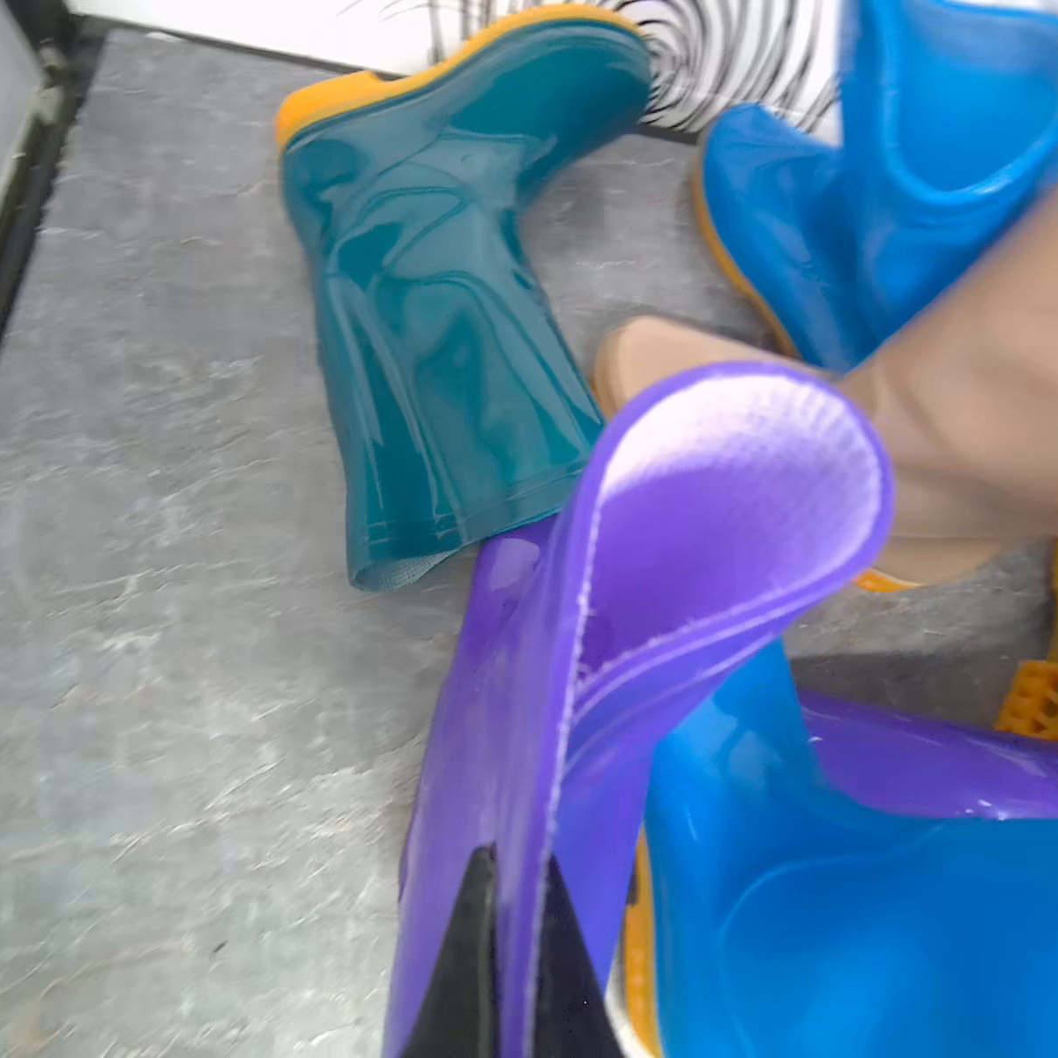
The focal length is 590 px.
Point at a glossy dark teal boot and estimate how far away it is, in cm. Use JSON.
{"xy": [416, 163], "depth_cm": 33.3}
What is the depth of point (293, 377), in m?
0.359
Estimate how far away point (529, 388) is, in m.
0.312
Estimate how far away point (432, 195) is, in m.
0.330
